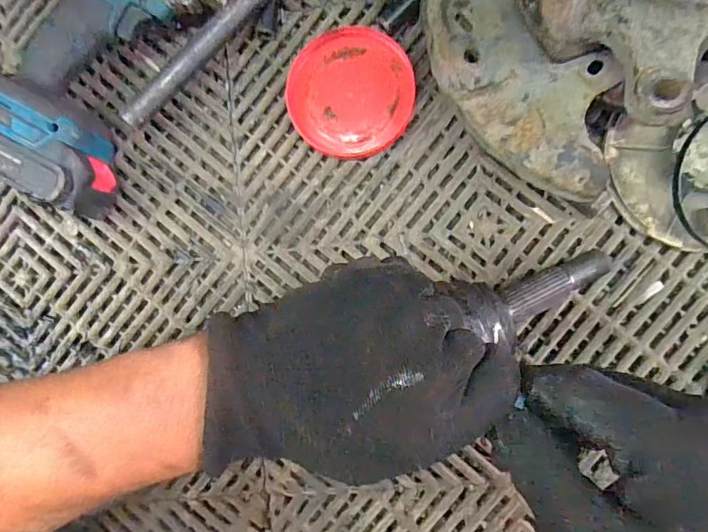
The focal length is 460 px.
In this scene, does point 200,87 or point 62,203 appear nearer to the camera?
point 62,203

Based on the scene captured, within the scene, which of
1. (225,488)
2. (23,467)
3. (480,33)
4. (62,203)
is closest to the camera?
(23,467)

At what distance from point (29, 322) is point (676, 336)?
53.1cm

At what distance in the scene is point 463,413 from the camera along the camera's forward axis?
0.577 ft

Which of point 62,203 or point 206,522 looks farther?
point 206,522

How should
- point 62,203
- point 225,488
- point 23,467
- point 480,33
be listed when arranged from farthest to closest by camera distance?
1. point 225,488
2. point 62,203
3. point 480,33
4. point 23,467

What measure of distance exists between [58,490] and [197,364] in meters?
0.066

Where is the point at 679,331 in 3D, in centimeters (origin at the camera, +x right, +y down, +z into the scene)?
(24.7, 5.0, 35.1)

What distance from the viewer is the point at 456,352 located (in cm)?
18.8

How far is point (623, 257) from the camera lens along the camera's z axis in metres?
0.358

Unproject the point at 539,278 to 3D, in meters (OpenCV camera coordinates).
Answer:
(0.134, 0.009, 0.332)

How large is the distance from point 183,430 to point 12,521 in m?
0.069

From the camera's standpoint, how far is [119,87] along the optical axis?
40.0 cm

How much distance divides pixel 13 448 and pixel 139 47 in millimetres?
349

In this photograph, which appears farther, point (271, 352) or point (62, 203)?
point (62, 203)

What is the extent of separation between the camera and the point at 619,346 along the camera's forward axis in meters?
0.356

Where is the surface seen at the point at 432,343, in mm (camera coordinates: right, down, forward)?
(31, 30, 182)

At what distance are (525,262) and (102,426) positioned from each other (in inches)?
12.06

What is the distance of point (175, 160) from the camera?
1.303 ft

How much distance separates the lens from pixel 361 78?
37.4 cm

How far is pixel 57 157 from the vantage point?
0.326 meters

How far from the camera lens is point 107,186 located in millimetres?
371

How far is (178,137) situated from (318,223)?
5.65 inches
